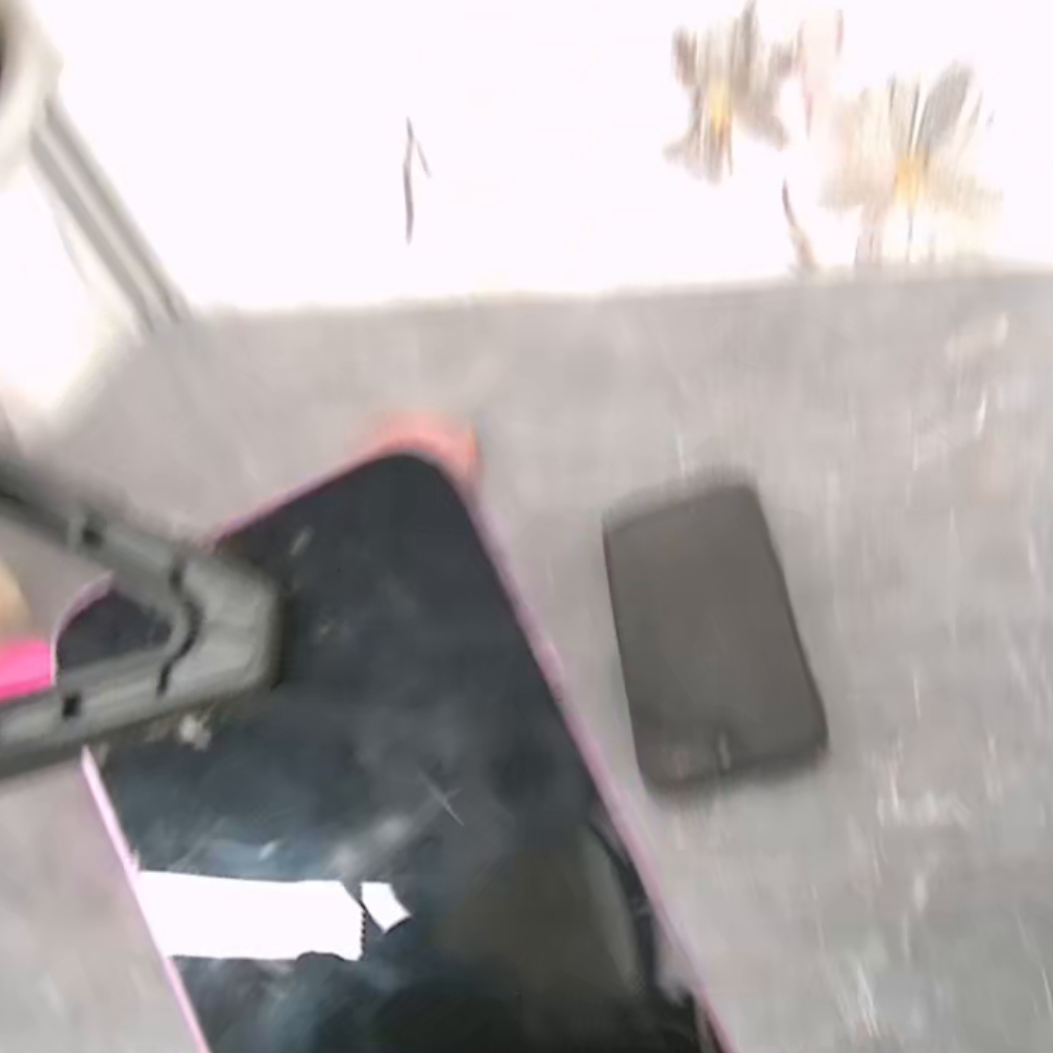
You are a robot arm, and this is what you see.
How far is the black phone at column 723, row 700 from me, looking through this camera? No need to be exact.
about 41 centimetres

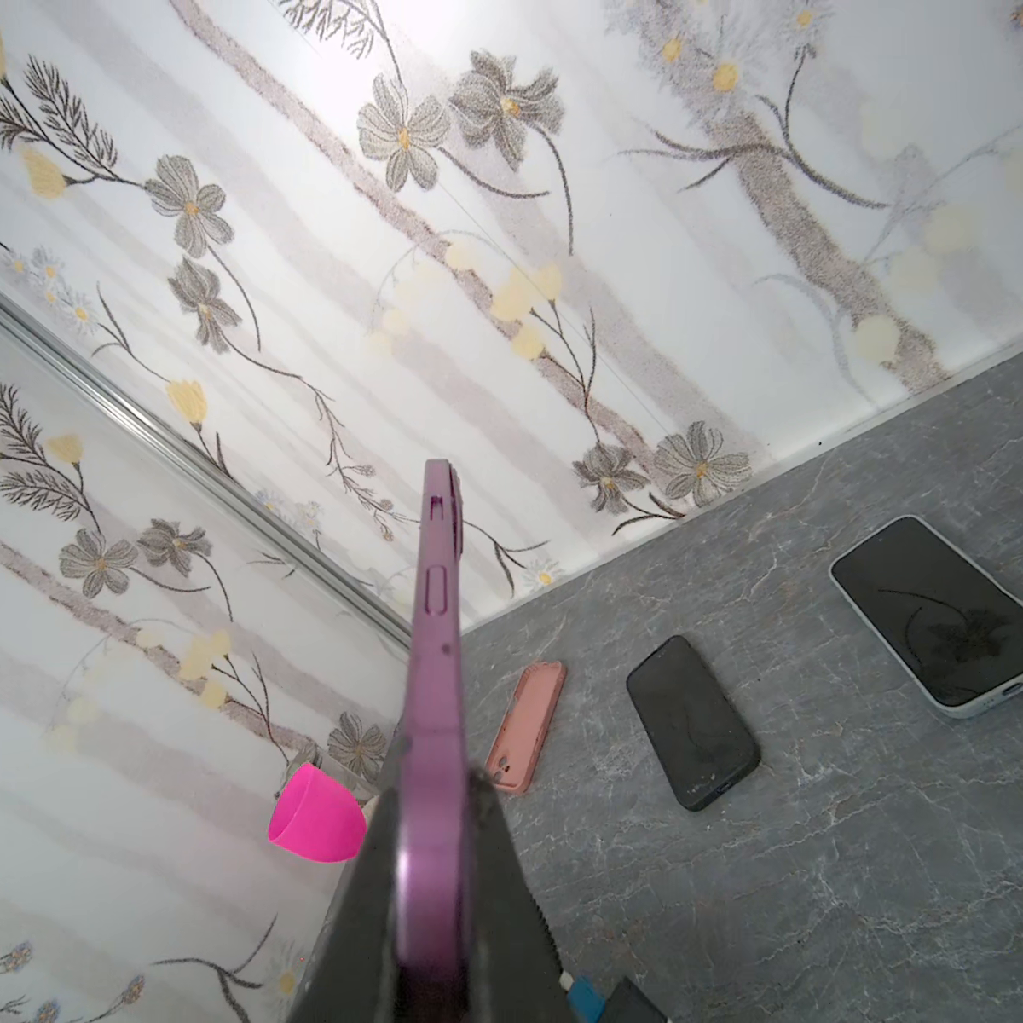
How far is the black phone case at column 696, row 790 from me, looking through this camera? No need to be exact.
about 45 centimetres

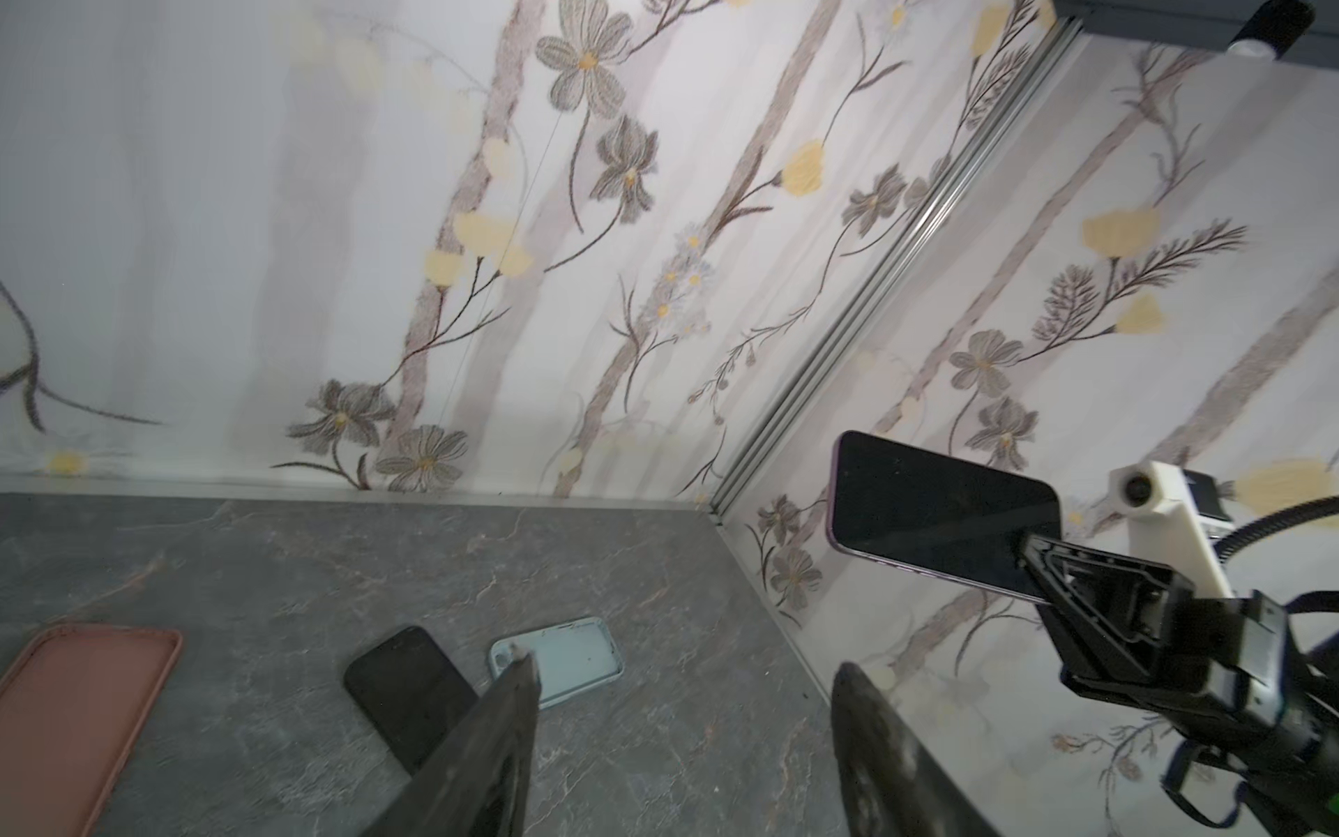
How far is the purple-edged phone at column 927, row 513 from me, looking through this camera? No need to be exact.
about 27 centimetres

